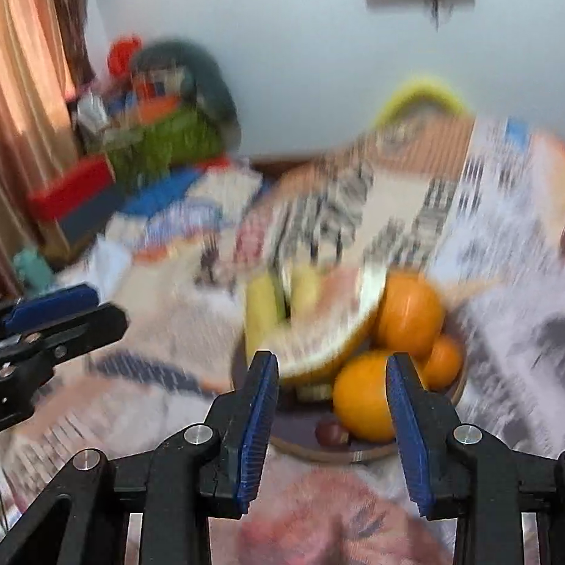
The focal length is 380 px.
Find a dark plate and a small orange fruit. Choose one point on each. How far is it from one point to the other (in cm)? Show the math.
Dark plate: pixel (294, 431), depth ≈ 25.7 cm
Small orange fruit: pixel (412, 312), depth ≈ 27.2 cm
Gap in the image plane ≈ 12.2 cm
Depth gap = 27.2 − 25.7 = 1.5 cm
Total distance = √(gap in the image plane² + depth gap²) = √(12.2² + 1.5²) = 12.3 cm
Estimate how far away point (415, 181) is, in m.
0.56
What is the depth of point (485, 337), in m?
0.30
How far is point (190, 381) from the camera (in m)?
0.31
